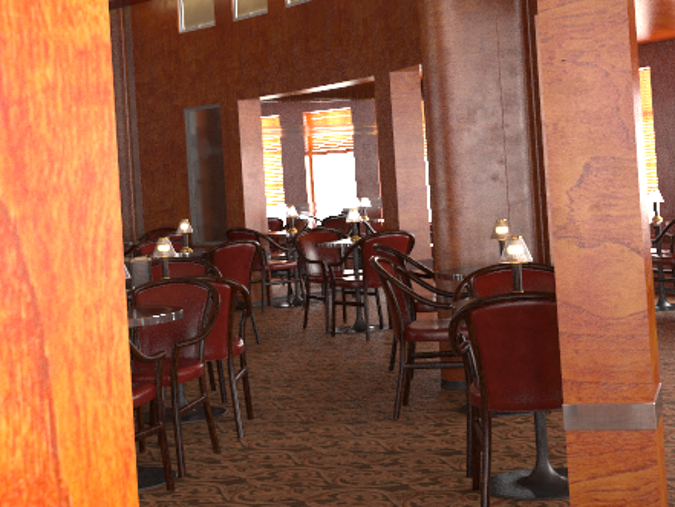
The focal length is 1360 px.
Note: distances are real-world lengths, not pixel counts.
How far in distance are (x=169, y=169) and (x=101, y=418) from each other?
13.1 m

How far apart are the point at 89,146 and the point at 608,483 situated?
115 inches

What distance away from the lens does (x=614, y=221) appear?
13.2ft

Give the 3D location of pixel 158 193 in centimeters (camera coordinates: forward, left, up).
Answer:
(1465, 193, 65)

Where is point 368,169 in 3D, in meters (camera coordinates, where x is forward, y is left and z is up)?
(14.63, -0.33, 0.91)

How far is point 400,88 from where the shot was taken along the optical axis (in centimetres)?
1086

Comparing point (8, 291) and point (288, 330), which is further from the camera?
point (288, 330)

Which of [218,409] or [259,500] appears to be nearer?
[259,500]

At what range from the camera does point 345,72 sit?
11.7 metres

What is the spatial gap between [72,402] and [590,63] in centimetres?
283

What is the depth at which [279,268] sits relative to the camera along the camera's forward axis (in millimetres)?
12979

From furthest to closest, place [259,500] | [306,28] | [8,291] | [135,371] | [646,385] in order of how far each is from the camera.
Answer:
1. [306,28]
2. [135,371]
3. [259,500]
4. [646,385]
5. [8,291]

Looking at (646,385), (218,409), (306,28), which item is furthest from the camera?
(306,28)

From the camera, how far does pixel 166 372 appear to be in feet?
19.6

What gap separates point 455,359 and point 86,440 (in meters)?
6.35

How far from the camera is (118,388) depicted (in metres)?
1.53

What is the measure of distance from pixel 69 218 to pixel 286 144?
41.2 ft

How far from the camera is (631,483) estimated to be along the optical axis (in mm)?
4060

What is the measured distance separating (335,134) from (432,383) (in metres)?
6.67

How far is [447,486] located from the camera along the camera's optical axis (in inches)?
215

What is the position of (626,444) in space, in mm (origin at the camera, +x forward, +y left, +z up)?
(4056, -857, -564)

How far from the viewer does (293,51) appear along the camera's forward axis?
12501 millimetres

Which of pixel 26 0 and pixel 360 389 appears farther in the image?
pixel 360 389
